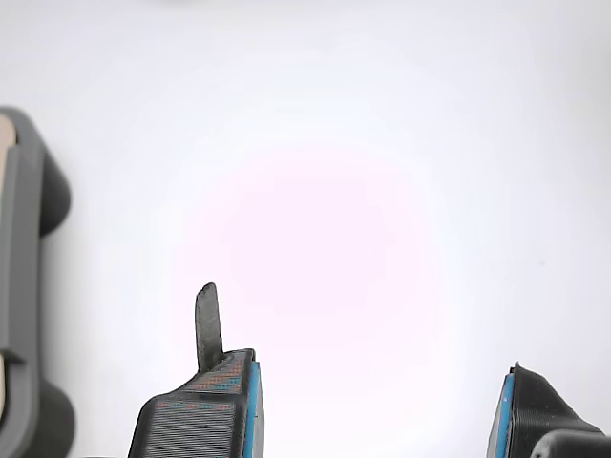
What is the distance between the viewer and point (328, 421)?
0.268 metres

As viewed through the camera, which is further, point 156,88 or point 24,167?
point 156,88

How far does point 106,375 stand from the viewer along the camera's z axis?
0.277 meters

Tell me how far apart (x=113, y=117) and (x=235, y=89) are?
6.8 centimetres

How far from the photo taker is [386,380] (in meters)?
0.275

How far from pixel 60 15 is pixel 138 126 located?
0.121 metres

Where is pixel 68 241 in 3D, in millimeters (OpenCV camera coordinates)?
(-123, -1, 305)

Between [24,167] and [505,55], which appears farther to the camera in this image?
[505,55]

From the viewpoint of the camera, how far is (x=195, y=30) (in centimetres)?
36.0

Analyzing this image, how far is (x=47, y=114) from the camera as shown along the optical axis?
33.8 cm

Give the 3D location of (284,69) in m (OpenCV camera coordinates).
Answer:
(-0.018, -0.095, 0.346)

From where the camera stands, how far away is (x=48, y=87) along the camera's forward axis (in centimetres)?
34.6

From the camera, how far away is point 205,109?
33.5cm

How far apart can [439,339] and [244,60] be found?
0.183 metres

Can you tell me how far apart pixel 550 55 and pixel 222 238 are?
21.7 cm

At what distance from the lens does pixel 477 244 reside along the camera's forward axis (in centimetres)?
30.1

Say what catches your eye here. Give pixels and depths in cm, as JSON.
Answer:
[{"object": "holder", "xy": [19, 287], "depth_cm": 22.9}]
